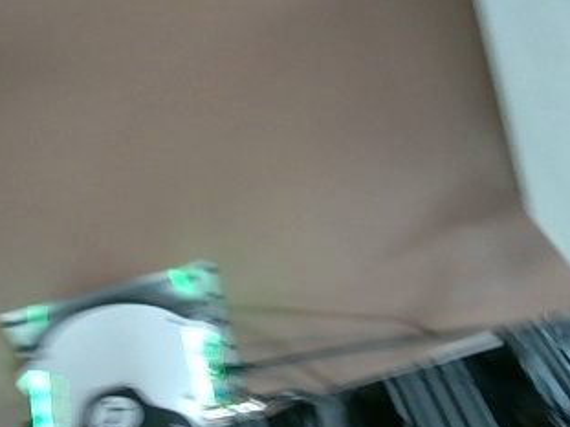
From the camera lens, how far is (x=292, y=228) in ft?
2.139

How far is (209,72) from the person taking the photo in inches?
20.59

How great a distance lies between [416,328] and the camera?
2.657ft

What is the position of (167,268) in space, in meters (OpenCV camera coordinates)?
(-0.107, 0.050, 0.641)

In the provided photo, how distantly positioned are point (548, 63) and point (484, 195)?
0.243 m

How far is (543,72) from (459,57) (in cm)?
10.4

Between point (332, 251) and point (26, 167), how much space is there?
29.7cm

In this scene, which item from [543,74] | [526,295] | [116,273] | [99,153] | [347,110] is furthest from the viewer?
[526,295]

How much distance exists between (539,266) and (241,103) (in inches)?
16.70

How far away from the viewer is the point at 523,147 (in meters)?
0.614

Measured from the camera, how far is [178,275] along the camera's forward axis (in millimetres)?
653

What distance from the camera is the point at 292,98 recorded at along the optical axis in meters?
0.559

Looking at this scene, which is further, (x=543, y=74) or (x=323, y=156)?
(x=323, y=156)

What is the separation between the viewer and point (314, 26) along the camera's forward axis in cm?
52.3

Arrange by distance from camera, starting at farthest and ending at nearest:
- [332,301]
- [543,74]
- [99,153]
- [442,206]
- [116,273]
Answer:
[332,301], [442,206], [116,273], [99,153], [543,74]

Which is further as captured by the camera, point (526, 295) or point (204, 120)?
point (526, 295)

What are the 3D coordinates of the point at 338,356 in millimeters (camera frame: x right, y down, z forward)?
(58, 159, 800)

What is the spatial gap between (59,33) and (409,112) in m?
0.291

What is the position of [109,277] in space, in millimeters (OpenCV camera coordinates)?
(-157, 57, 628)

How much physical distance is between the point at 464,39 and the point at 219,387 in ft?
1.430

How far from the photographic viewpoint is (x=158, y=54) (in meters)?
0.502

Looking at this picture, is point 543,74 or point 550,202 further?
point 550,202

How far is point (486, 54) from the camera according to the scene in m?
0.583
